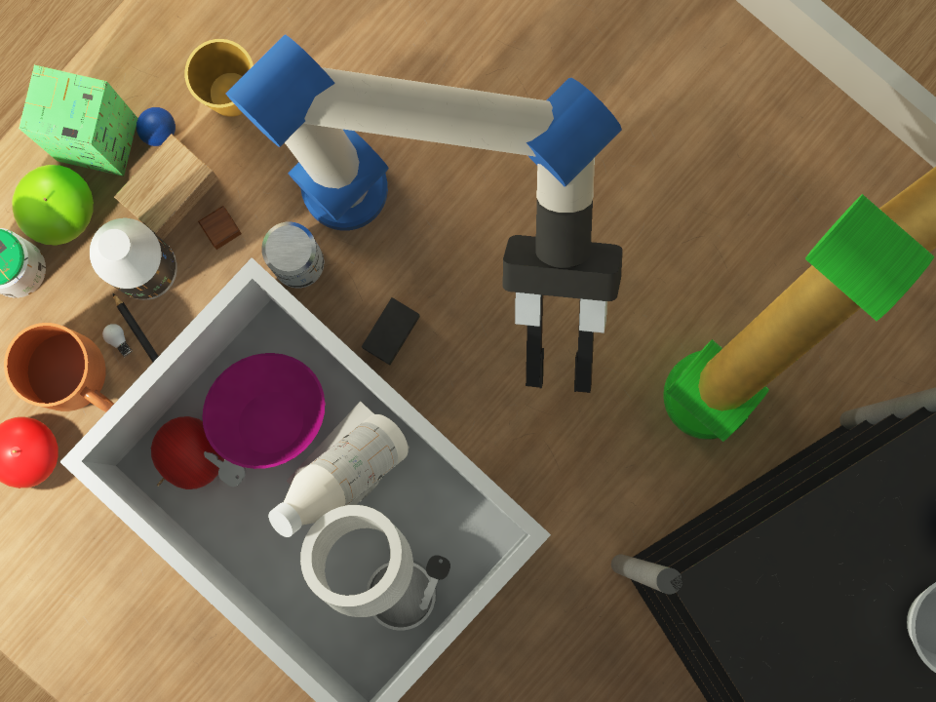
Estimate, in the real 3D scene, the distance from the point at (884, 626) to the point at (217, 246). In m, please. roughly 0.88 metres
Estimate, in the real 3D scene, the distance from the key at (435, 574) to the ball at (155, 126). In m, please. roughly 0.54 metres
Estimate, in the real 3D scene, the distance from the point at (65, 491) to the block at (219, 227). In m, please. roughly 0.31 metres
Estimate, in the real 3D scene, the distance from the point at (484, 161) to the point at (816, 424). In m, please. roughly 0.43 metres
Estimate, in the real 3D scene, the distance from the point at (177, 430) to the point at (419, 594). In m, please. roughly 0.30 metres
